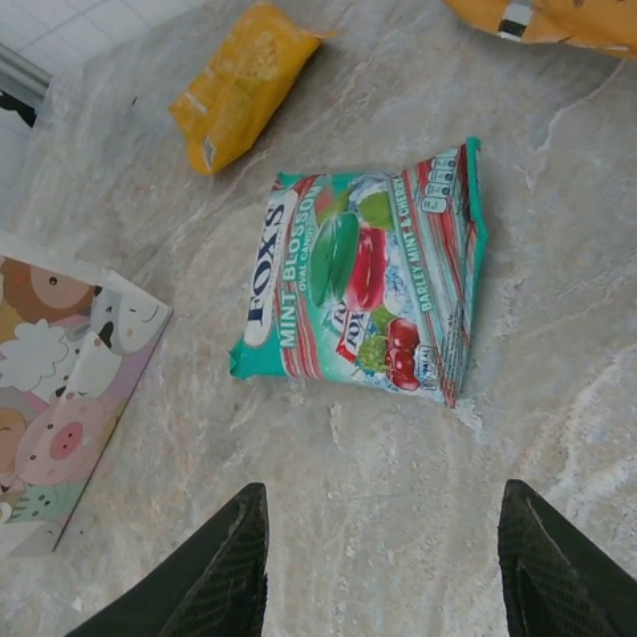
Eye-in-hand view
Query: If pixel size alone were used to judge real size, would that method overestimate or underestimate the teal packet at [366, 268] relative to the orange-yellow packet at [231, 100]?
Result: overestimate
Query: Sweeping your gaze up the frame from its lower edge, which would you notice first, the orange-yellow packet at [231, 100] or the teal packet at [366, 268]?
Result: the teal packet
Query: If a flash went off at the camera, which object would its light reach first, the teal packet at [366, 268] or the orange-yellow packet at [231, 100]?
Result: the teal packet
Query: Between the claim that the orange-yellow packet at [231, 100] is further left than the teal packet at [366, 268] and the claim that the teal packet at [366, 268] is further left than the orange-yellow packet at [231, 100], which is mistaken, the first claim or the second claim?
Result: the second claim
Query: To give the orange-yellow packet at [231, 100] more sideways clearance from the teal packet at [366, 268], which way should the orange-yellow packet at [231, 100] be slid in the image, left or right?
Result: left
